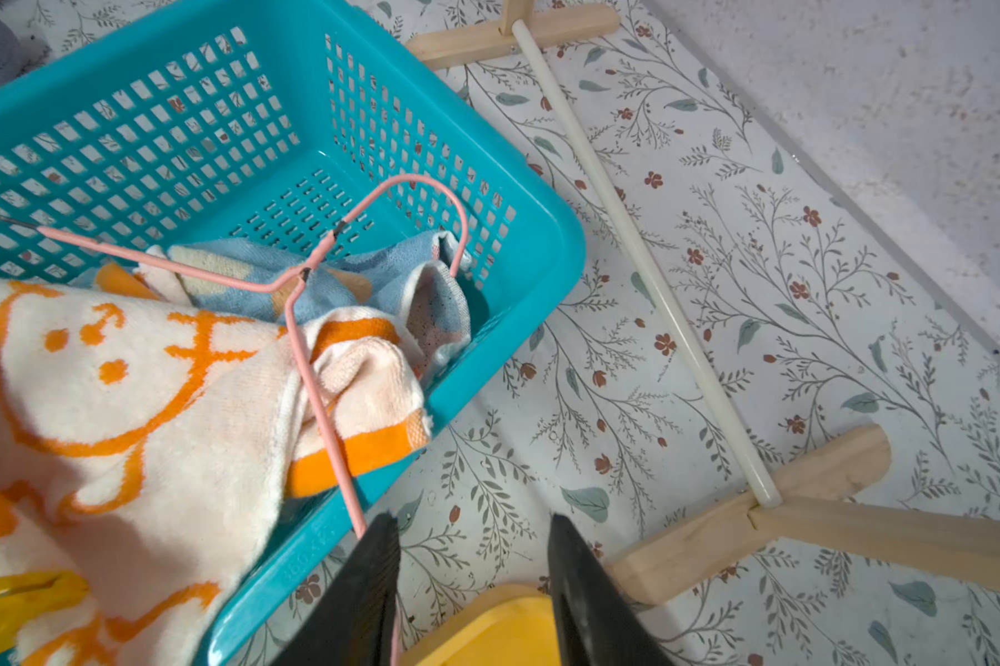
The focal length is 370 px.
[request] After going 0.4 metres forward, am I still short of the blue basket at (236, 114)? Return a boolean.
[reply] False
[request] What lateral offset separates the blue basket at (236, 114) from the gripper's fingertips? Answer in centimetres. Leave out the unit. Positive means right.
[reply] -16.2
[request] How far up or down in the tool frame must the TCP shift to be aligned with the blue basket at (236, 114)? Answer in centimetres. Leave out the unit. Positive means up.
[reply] 9.5
